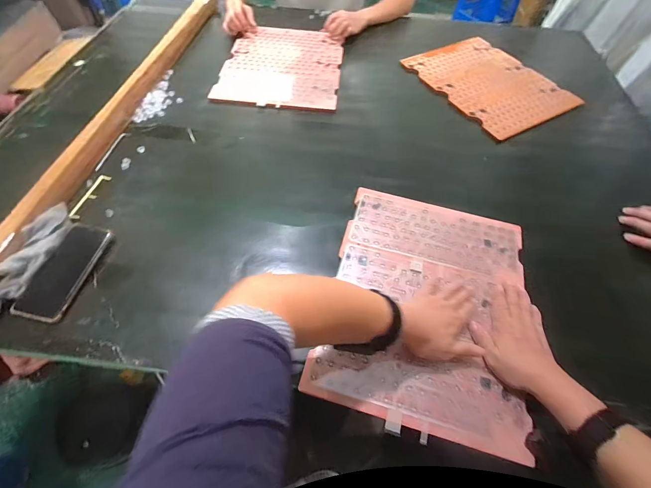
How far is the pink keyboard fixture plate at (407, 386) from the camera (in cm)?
48.5
